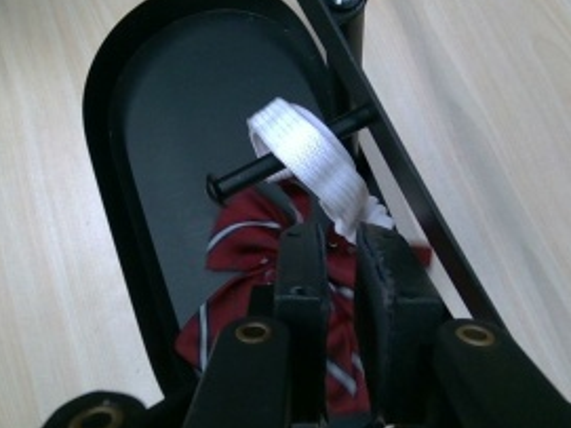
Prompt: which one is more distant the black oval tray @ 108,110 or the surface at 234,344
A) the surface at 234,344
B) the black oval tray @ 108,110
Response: B

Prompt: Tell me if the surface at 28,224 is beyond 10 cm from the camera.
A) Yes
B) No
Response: A

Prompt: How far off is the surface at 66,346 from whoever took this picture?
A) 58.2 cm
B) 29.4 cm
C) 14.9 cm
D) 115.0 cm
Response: B

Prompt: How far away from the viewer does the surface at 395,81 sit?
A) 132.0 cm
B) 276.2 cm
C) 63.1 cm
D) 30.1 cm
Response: D

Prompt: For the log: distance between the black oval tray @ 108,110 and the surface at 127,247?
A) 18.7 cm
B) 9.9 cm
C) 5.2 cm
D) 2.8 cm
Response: B

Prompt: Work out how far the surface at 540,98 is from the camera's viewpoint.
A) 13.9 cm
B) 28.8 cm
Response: B

